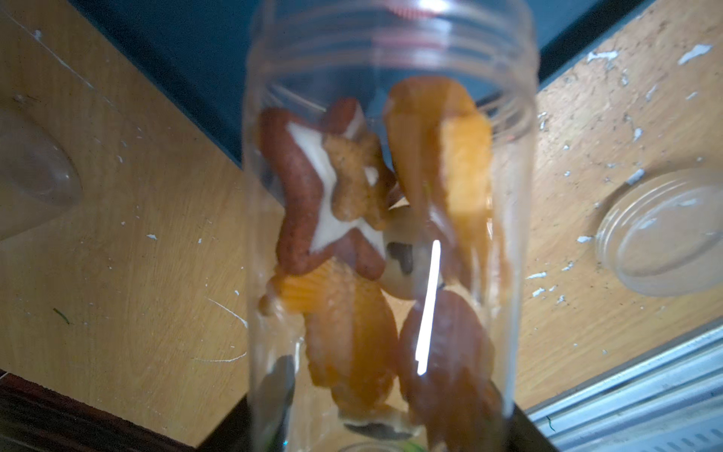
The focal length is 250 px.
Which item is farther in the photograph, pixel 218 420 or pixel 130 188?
pixel 218 420

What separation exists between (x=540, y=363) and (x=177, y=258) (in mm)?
294

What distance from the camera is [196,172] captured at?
0.15m

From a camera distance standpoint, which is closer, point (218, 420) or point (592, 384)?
point (592, 384)

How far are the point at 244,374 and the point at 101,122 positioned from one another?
22.8 centimetres

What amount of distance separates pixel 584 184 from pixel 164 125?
23.0 centimetres

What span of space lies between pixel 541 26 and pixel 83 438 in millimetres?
689

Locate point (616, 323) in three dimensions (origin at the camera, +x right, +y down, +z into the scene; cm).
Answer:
(17.4, 6.2, 17.9)

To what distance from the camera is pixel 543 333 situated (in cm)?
19.0

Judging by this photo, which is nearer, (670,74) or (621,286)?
(670,74)

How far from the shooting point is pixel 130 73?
129 millimetres

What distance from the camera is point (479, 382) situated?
0.06 meters

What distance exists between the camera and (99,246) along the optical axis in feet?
0.62

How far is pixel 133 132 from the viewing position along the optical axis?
0.471 ft

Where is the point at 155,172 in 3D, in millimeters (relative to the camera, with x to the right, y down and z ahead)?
(-132, -32, 155)

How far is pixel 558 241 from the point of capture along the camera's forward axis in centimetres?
15.2

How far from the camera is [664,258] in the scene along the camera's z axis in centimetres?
14.5
